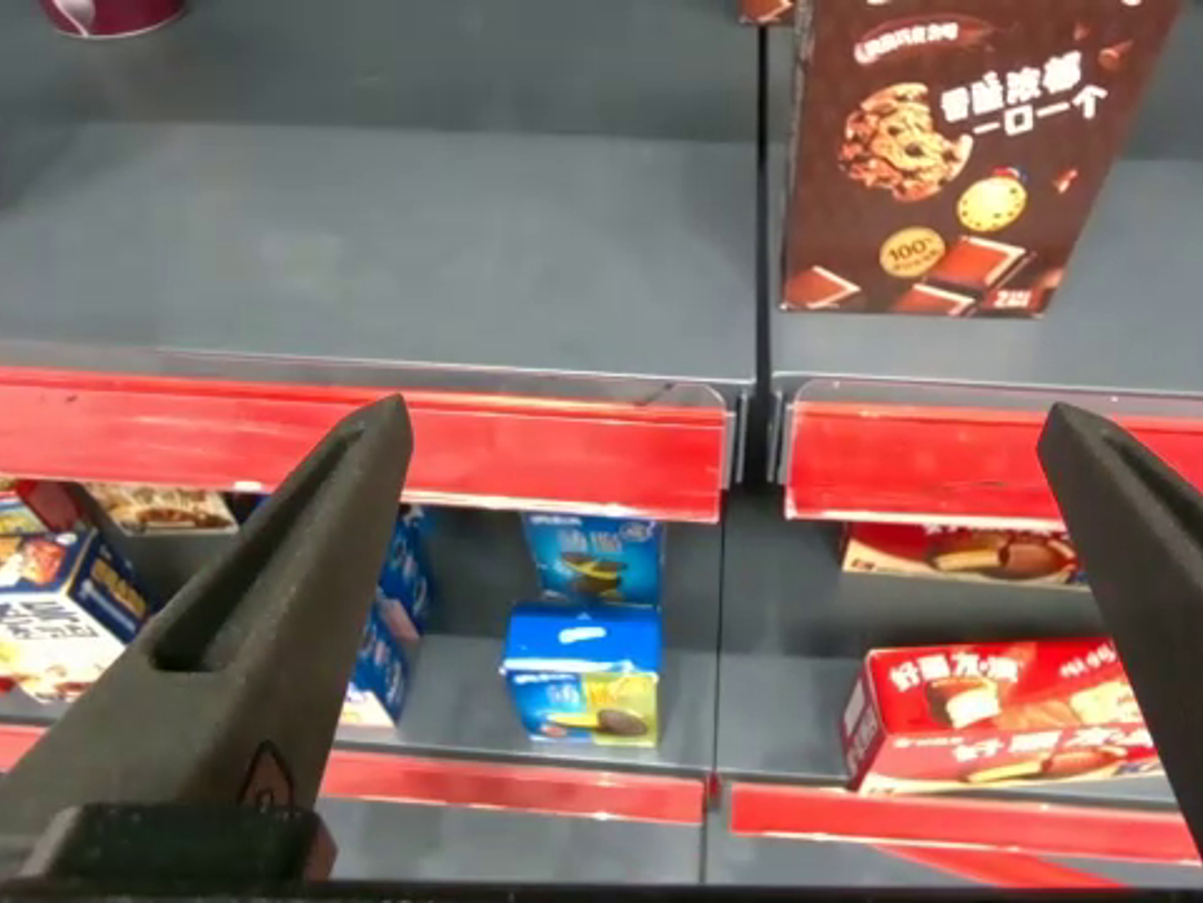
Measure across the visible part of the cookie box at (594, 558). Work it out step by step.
Physical span: about 9.8 cm
Edges: (535, 556), (661, 561)
Span in pixels = sqrt((661 - 535)^2 + (561 - 556)^2) = 126 px
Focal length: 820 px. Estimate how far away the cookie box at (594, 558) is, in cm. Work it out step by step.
Distance = focal length * physical span / span in pixels = 820 * 9.8 / 126 = 63.8 cm
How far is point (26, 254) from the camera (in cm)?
30.7
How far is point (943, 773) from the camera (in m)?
0.574
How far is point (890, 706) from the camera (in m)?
0.535
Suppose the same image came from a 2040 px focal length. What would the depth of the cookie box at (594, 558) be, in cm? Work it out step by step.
Distance = focal length * physical span / span in pixels = 2040 * 9.8 / 126 = 158.7 cm
